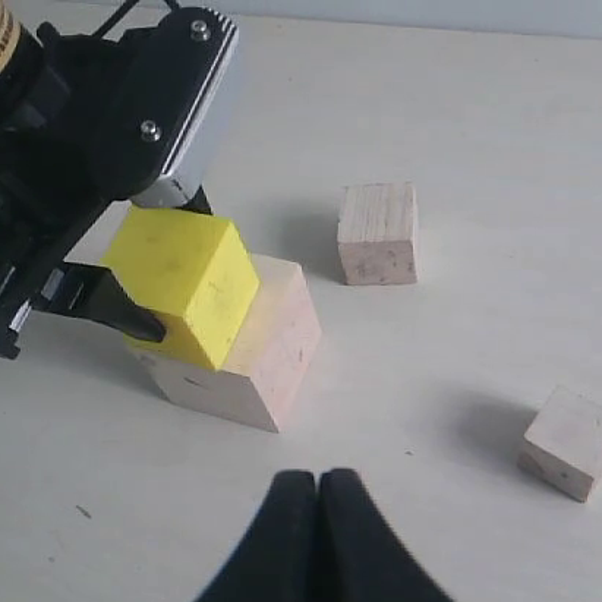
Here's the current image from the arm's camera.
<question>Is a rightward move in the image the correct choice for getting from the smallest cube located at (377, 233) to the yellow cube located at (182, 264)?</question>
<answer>no</answer>
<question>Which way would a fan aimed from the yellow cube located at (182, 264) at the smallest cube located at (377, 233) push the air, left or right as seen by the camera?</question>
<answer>right</answer>
